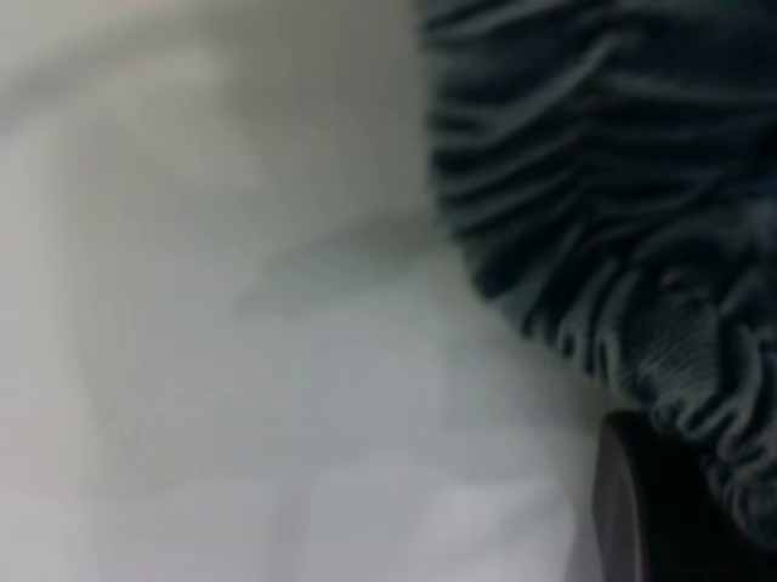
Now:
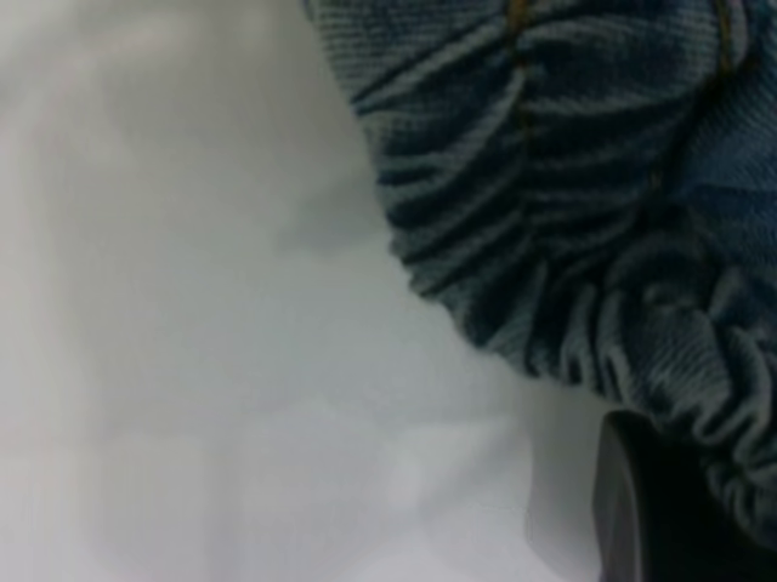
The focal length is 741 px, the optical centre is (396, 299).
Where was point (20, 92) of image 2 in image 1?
out of view
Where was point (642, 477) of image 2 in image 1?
on the gripper
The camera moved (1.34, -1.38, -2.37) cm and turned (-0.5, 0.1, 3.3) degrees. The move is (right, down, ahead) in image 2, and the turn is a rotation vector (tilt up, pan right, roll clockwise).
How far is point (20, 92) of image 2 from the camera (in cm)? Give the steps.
Same point in image 1: out of view, so can't triangulate
Depth by eye ≈ 11.9 cm
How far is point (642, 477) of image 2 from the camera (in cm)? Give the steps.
Same point in image 1: it moves with the camera, so can't triangulate
Depth by eye ≈ 10.5 cm
